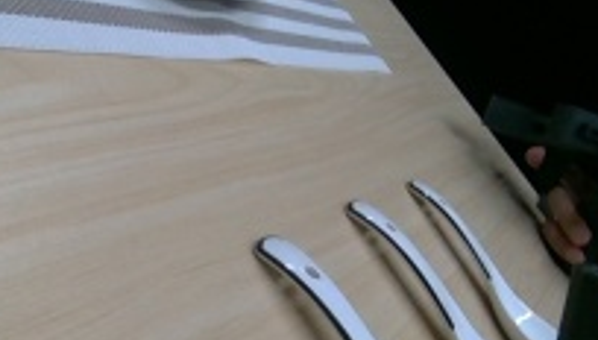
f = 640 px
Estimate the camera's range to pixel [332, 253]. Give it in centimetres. 26.1
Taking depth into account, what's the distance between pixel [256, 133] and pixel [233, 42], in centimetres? 6.3
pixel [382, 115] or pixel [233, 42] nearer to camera pixel [233, 42]
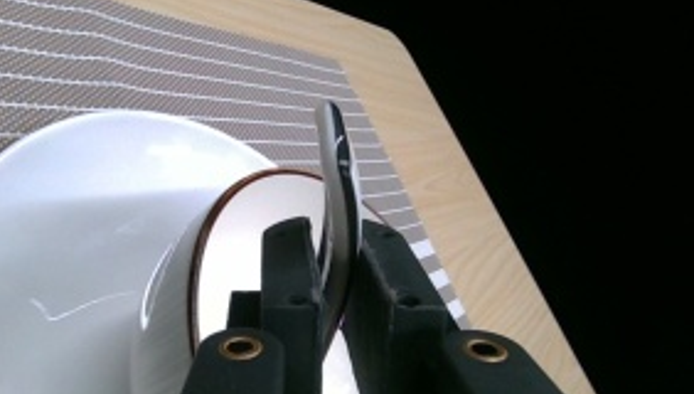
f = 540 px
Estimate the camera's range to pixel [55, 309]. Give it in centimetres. 15.0
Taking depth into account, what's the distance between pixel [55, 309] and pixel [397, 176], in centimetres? 28.2
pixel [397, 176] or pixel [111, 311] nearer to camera pixel [111, 311]
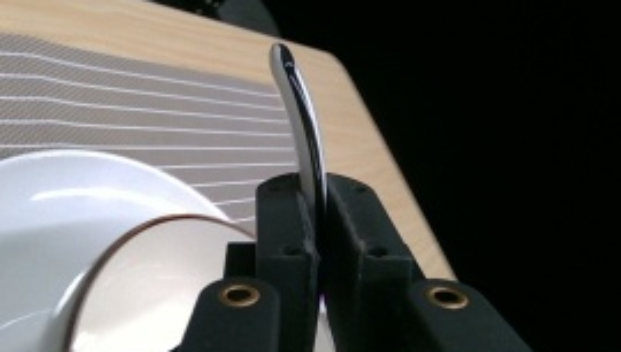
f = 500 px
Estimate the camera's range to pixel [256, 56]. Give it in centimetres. 42.3
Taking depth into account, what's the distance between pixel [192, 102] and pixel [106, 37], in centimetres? 6.5
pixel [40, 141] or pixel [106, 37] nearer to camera pixel [40, 141]
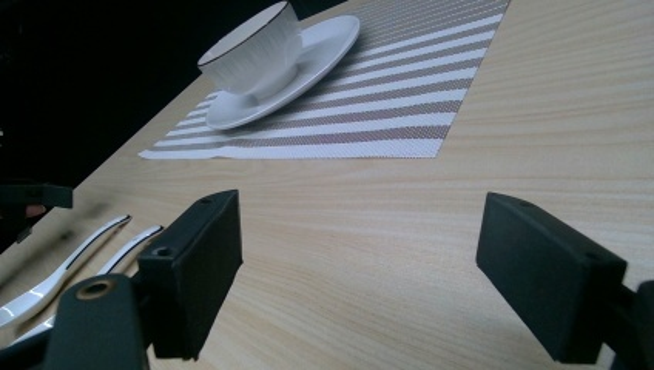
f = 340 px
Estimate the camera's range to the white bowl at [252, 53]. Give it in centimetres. 30.5
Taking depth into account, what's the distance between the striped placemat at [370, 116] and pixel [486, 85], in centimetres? 7.6
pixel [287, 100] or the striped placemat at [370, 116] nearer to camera striped placemat at [370, 116]
